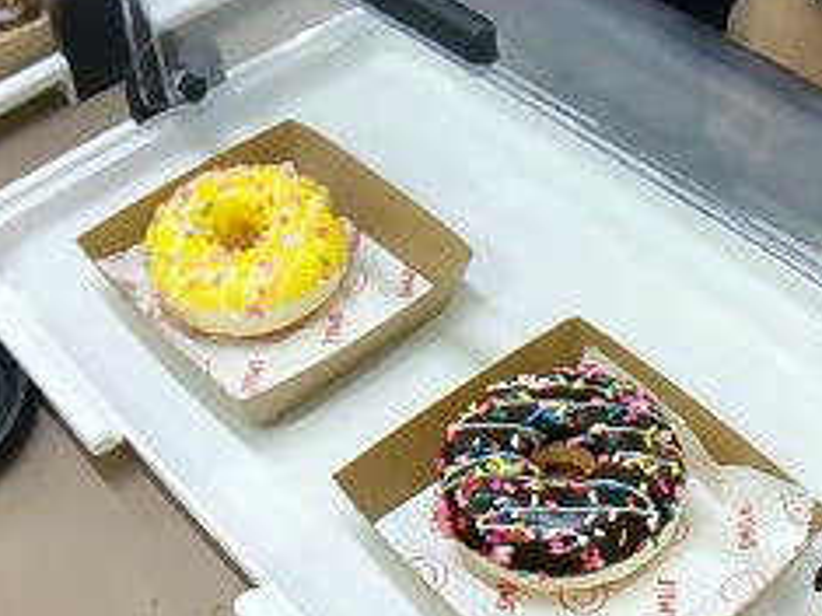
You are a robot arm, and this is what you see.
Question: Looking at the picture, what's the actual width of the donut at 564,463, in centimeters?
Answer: About 9.0cm.

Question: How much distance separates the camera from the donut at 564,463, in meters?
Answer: About 0.459m.

